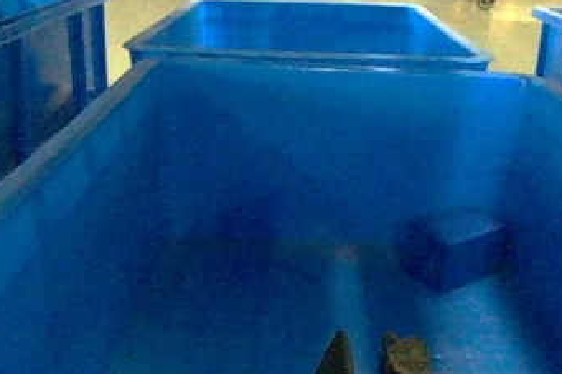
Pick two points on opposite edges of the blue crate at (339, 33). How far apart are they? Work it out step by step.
Real span: about 31.9 cm
Edge pixels: (149, 29), (462, 37)
Span in the image = sqrt((462 - 149)^2 + (37 - 29)^2) = 313 px
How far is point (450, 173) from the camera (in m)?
0.555
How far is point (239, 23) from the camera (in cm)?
95.1
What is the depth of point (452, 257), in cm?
50.4
